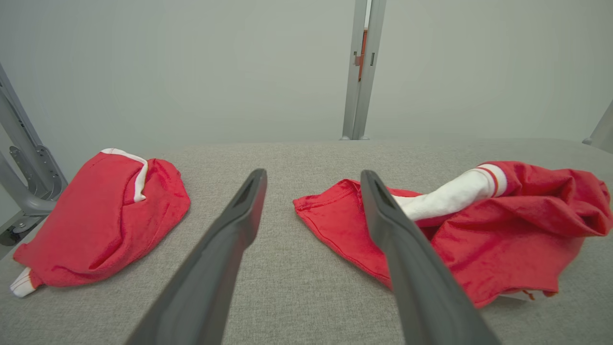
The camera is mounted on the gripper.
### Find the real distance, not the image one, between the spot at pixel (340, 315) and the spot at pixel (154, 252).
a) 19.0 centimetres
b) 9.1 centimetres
a

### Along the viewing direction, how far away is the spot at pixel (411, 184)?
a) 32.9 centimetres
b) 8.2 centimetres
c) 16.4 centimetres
a

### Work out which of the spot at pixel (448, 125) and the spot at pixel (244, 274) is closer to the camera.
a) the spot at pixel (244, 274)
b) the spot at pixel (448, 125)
a

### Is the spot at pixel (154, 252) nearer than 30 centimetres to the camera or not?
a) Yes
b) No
a

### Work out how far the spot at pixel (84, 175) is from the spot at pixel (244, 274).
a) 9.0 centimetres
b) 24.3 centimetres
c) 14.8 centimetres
b

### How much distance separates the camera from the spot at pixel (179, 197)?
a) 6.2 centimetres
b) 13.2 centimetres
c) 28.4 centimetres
c

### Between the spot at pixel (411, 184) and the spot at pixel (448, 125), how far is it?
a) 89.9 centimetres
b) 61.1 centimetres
b

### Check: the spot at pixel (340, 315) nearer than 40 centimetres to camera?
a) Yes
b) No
a

